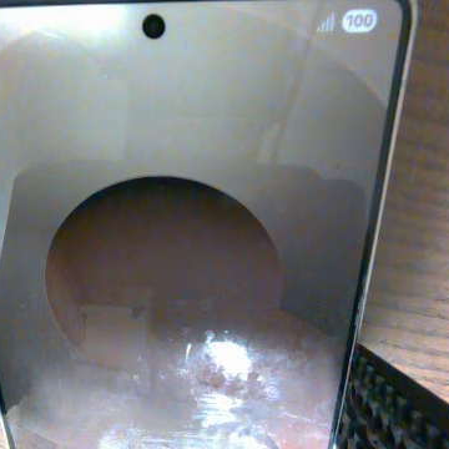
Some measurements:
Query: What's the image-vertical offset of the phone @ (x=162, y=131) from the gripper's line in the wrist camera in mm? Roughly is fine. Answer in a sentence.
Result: In the wrist view, the vertical jog that puts the tool tip in line with the phone is 55 millimetres up.
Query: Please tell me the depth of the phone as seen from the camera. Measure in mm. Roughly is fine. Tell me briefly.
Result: The phone lies at roughly 73 millimetres from the camera.
